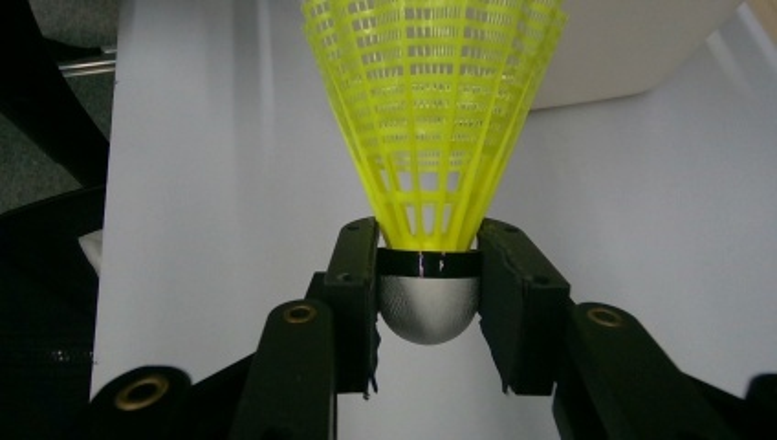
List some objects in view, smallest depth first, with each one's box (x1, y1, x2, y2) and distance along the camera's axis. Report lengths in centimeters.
1. white container: [533, 0, 740, 108]; 22.4 cm
2. black chair: [0, 0, 108, 438]; 28.9 cm

